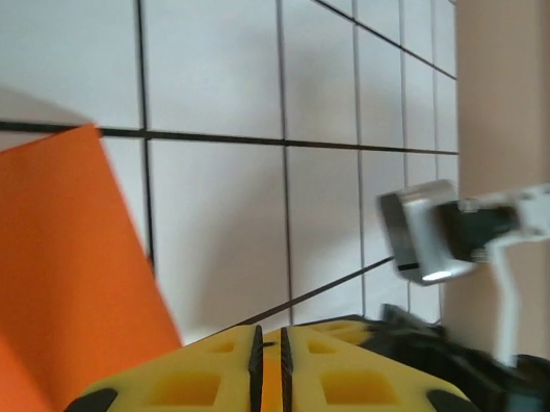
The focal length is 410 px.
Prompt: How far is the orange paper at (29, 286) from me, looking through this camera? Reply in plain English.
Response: Seen from the camera, the orange paper at (29, 286) lies at a depth of 14.0 cm.

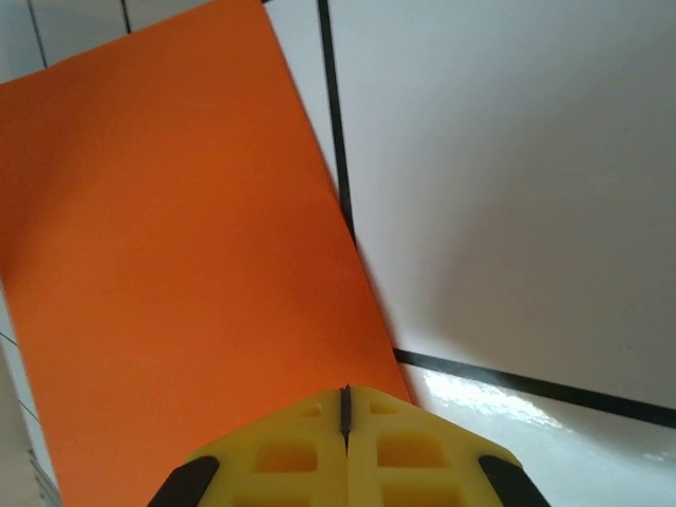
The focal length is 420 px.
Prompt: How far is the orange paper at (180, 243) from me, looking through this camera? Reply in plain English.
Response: Seen from the camera, the orange paper at (180, 243) lies at a depth of 11.4 cm.

